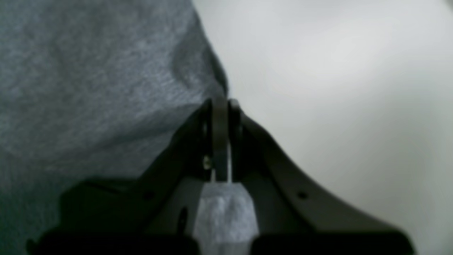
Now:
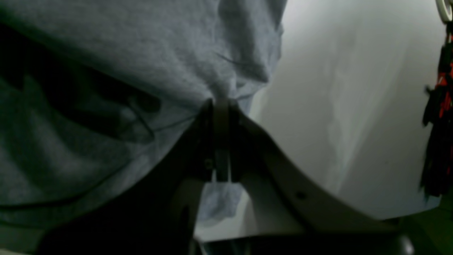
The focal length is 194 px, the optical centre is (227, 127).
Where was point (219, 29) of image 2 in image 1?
out of view
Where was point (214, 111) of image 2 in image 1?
on the gripper
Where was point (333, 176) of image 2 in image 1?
out of view
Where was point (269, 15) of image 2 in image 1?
out of view
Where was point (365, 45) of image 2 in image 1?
out of view
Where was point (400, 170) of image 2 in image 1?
out of view
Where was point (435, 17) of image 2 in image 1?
out of view
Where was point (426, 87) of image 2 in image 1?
out of view
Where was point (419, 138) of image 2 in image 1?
out of view
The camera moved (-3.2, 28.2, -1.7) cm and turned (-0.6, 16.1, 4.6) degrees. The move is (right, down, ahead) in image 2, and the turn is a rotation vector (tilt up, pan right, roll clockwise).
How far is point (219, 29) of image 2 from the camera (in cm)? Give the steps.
Same point in image 1: out of view, so can't triangulate
Depth by eye ≈ 17.2 cm
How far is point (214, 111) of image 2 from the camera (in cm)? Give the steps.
Same point in image 1: it moves with the camera, so can't triangulate
Depth by eye ≈ 9.7 cm
